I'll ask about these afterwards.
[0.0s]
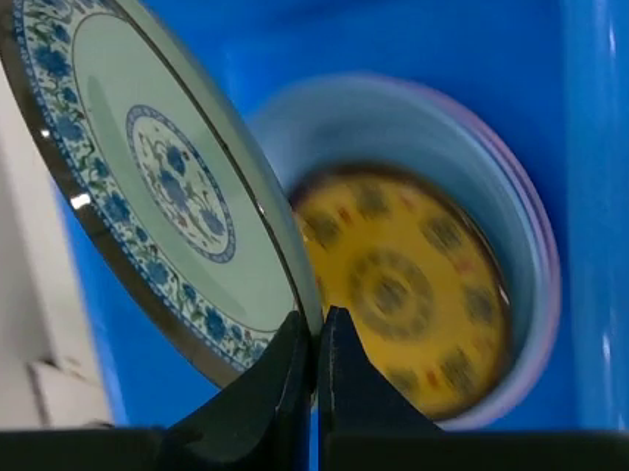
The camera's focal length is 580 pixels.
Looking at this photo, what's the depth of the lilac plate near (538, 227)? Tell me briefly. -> The lilac plate near (538, 227) sits 245 mm from the camera.
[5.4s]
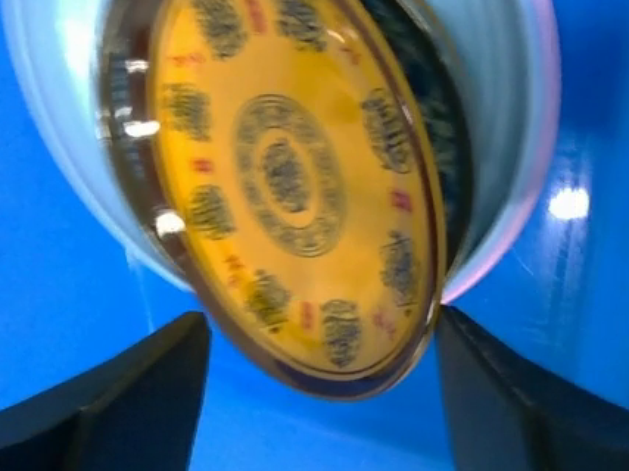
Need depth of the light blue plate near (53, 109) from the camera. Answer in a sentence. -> From the lens, the light blue plate near (53, 109) is about 247 mm away.
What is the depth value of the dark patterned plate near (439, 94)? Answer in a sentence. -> Measured from the camera, the dark patterned plate near (439, 94) is 158 mm away.
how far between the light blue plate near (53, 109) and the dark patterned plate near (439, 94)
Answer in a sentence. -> The vector from the light blue plate near (53, 109) to the dark patterned plate near (439, 94) has a length of 168 mm.
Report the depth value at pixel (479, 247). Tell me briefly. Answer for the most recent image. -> In camera coordinates, pixel (479, 247) has a depth of 194 mm.
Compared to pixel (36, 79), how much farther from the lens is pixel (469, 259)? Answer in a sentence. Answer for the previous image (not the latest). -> Along the depth axis, pixel (469, 259) lies beyond pixel (36, 79) by 96 mm.
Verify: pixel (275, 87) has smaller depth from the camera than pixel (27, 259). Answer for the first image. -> Yes.
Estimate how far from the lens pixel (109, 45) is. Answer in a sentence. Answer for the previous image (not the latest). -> From where the picture was taken, pixel (109, 45) is about 152 mm away.
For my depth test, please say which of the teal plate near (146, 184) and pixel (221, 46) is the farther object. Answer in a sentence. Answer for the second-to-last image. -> Between pixel (221, 46) and the teal plate near (146, 184), the one that lies farther from the camera is pixel (221, 46).
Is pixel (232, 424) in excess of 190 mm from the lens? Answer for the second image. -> Yes.
